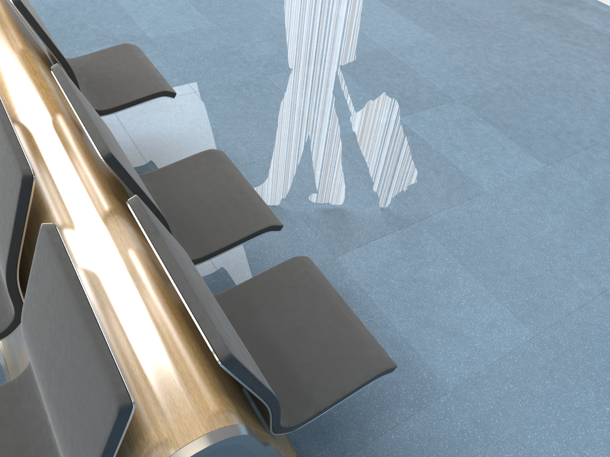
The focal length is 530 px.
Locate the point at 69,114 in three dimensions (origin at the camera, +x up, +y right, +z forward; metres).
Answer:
(0.36, -0.74, 1.67)

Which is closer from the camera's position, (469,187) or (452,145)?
(469,187)

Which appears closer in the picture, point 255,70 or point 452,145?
point 452,145

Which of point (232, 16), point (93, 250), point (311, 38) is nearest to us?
point (93, 250)

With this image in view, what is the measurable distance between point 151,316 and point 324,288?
70 cm

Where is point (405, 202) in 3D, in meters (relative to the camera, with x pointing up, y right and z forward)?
(0.13, 0.50, 2.65)

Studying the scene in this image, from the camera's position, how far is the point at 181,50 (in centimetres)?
349

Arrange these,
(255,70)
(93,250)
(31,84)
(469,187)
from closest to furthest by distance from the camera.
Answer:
(93,250)
(31,84)
(469,187)
(255,70)

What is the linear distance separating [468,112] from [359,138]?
133 centimetres

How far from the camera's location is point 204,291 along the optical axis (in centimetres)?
123

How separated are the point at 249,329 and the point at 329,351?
25 centimetres

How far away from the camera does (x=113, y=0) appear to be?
3.90 metres

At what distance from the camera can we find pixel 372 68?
11.8ft

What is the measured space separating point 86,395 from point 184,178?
1168 millimetres

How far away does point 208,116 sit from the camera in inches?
118

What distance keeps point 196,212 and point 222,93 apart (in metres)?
1.48

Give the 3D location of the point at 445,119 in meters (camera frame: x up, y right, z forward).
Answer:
(0.66, 0.86, 3.22)

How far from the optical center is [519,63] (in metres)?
3.86

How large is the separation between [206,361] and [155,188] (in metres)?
1.04

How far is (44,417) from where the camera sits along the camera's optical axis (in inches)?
51.6

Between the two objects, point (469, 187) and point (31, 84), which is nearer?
point (31, 84)

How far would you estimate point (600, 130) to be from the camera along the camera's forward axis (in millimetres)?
3320

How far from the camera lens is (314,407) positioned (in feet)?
4.72
